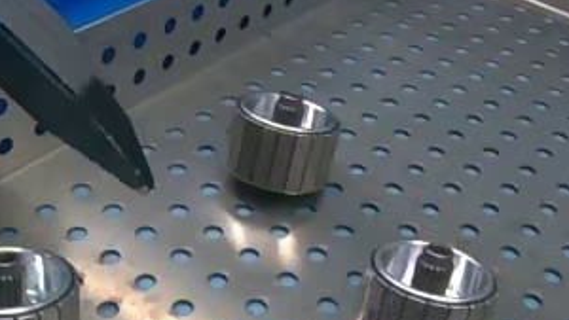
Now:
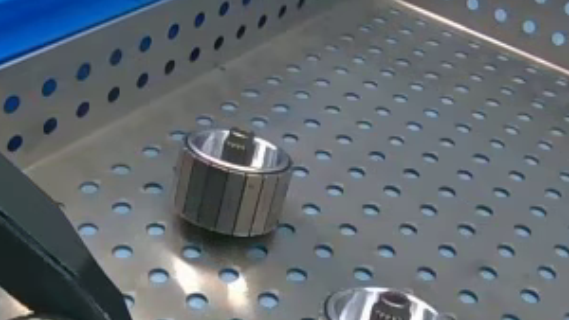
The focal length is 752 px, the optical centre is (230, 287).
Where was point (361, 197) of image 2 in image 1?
[406, 158]
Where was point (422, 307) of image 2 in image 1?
[464, 259]
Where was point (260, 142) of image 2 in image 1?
[309, 105]
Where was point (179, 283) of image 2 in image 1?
[232, 238]
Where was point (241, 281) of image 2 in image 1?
[291, 237]
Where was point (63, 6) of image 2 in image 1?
out of view
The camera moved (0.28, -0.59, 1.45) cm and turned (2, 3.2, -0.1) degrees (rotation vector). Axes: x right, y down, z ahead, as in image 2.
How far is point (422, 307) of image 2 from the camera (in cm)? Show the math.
In image 1: (464, 259)
Lens distortion: small
With the camera's turn undone = (464, 259) rotated by (-2, -3.2, 0.1) degrees = (419, 286)
Shift in y = 286 - 307 = -21 px
Pixels from centre = 286 - 287 = -1 px
Depth = (focal length * move down - pixels from centre * move ahead) / shift = (752 * (-0.59) - (-1) * 1.45) / (-21) = (-443.68 - (-1.45)) / (-21) = -442.23 / (-21) = 21.1 cm
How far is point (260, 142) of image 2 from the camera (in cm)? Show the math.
In image 1: (309, 105)
Lens distortion: small
With the camera's turn undone = (309, 105) rotated by (-2, -3.2, 0.1) degrees = (267, 133)
Shift in y = 133 - 142 = -9 px, too small to triangulate
Estimated depth ~ 25.6 cm
